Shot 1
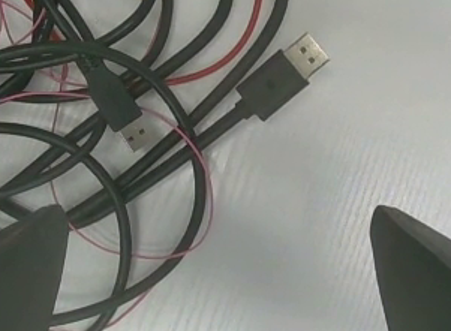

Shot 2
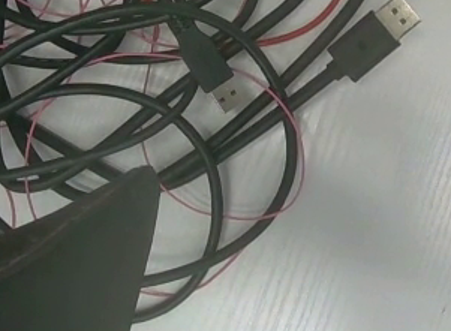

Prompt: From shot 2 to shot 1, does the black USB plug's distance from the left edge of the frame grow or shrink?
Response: shrink

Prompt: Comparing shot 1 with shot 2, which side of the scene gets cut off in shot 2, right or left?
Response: right

